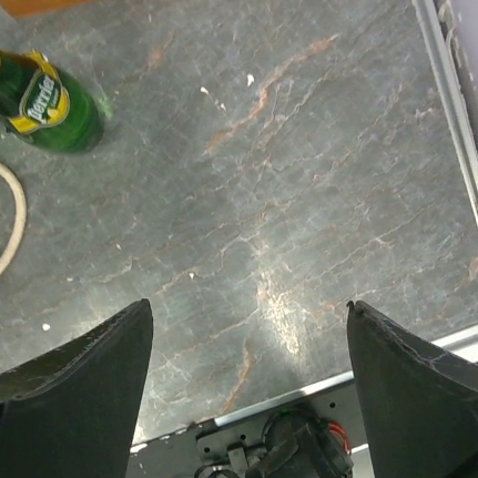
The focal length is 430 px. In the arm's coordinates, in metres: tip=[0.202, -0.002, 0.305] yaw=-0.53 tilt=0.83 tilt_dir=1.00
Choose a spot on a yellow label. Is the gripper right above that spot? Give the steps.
Yellow label: pixel (46, 99)
Where the gripper would land: (238, 267)
Error right in the image ≈ -0.138 m
Error up in the image ≈ 0.128 m
Image right, in the arm's axes = (cos(yaw), sin(yaw)) = (cos(-0.53), sin(-0.53)) = (0.863, -0.506)
Image up, in the arm's axes = (-sin(yaw), cos(yaw)) = (0.506, 0.863)
Move = error right × image right + error up × image up = -0.138 × (0.863, -0.506) + 0.128 × (0.506, 0.863) = (-0.054, 0.180) m
Goal = tip + move = (0.202, -0.002) + (-0.054, 0.180) = (0.148, 0.178) m
Length of the move = √((-0.054)² + 0.180²) = 0.188 m
Lined up (within 0.02 m)? 0.188 ≥ 0.02, so no
